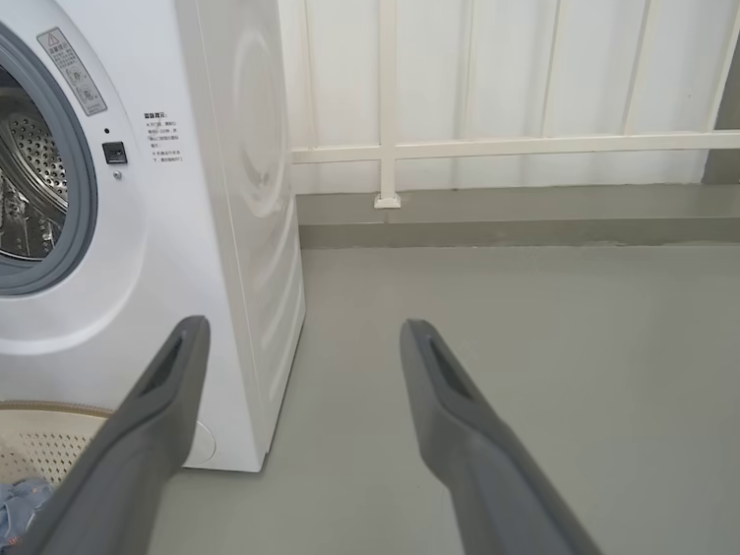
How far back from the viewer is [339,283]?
1113mm

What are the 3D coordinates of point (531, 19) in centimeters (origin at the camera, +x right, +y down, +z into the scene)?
(36.3, -58.5, 113.4)

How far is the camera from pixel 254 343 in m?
0.584

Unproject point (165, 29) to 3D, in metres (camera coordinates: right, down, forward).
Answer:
(-0.164, -0.202, 0.362)

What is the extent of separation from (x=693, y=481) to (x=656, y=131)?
2.997 ft

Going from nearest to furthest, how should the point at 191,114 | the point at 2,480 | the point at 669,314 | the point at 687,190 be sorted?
the point at 191,114 → the point at 2,480 → the point at 669,314 → the point at 687,190

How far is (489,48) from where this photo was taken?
3.839 feet

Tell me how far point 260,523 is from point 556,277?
80.3cm

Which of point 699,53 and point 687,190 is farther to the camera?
point 687,190

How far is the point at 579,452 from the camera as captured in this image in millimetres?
698

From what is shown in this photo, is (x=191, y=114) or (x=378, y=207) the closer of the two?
(x=191, y=114)

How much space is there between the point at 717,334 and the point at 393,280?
583mm

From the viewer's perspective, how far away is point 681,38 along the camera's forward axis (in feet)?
3.842

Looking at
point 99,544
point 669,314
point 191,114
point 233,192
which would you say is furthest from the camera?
point 669,314

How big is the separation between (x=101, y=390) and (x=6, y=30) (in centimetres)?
41.2

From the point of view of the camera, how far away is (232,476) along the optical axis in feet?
2.122

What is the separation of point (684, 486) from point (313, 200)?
1008 millimetres

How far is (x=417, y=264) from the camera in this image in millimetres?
1198

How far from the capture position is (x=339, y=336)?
0.934 metres

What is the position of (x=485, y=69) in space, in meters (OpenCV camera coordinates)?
(0.272, -0.497, 1.193)

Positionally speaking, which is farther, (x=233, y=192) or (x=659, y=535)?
(x=659, y=535)

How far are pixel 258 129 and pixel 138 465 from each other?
1.897 ft

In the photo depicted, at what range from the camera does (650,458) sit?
0.690 metres
